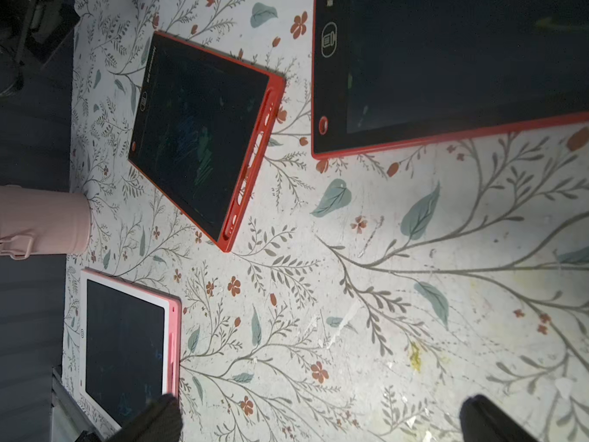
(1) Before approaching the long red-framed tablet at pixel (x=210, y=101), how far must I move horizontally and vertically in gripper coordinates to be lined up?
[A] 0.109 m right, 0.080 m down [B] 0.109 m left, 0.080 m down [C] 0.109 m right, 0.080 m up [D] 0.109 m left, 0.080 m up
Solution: [D] 0.109 m left, 0.080 m up
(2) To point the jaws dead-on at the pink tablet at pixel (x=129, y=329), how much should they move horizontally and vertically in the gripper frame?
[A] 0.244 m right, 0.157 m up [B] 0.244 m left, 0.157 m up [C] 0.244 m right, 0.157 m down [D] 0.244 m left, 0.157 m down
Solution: [D] 0.244 m left, 0.157 m down
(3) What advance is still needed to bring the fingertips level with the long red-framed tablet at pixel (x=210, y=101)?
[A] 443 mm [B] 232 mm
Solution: [B] 232 mm
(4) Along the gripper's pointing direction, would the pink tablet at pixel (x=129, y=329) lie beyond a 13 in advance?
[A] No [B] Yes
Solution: [A] No
